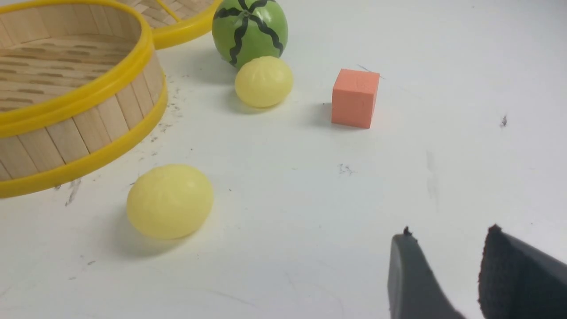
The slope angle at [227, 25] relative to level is 61 degrees.
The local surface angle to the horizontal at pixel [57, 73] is 1 degree.
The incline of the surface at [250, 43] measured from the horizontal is 81 degrees.
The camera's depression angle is 43 degrees.
